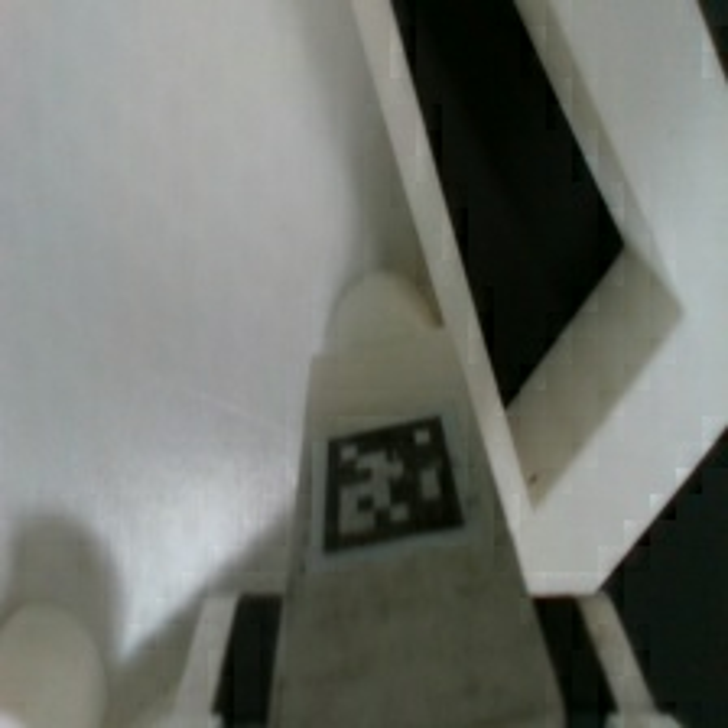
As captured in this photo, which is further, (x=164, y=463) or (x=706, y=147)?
(x=164, y=463)

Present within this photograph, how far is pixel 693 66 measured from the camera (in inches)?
3.93

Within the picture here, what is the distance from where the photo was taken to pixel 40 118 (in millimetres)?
126

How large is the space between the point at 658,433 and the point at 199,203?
114mm

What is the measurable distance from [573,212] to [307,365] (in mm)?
71

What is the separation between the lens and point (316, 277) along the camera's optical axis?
0.412ft

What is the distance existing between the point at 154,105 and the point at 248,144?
0.02m

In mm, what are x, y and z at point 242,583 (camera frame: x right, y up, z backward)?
(-34, -34, -139)

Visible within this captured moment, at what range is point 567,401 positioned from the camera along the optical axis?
0.399 feet

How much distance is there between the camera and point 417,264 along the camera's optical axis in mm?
124

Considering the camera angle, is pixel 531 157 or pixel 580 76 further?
pixel 531 157

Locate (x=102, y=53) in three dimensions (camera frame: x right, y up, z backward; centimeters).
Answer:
(-6.4, 4.1, -12.3)

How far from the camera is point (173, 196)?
13.1 centimetres

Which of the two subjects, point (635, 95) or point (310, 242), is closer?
point (635, 95)

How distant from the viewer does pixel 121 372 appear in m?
0.14

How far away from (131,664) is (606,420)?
0.13 metres

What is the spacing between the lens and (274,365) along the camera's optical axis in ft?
0.44

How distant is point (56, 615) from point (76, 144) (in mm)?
72

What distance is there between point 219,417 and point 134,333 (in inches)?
1.01

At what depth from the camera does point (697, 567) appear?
0.15 meters

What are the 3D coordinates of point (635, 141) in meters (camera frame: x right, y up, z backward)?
(0.053, 0.025, -0.104)
